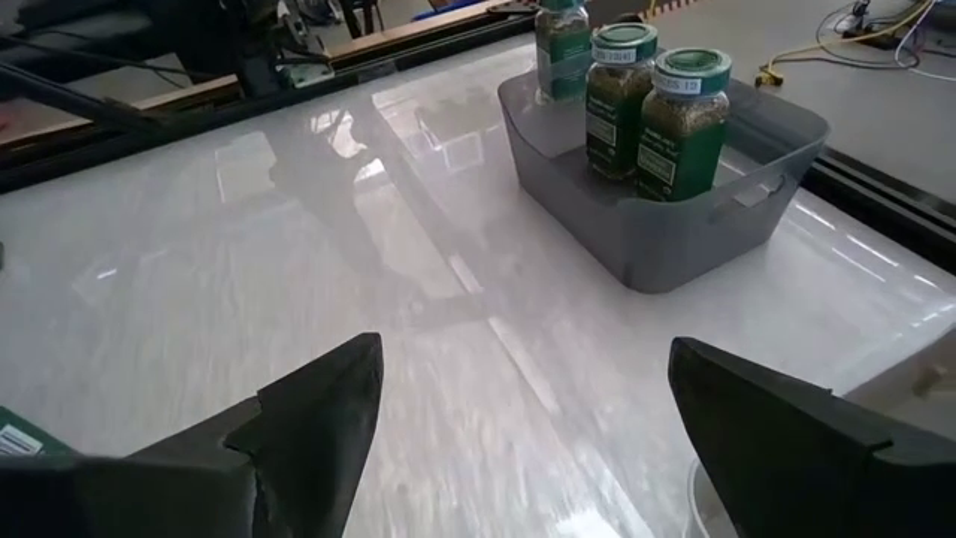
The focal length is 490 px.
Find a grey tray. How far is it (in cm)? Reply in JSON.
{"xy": [659, 244], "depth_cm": 27.8}
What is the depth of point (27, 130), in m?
0.65
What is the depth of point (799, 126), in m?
0.30
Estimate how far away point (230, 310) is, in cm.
35.7
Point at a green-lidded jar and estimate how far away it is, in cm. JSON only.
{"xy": [684, 112], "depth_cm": 30.0}
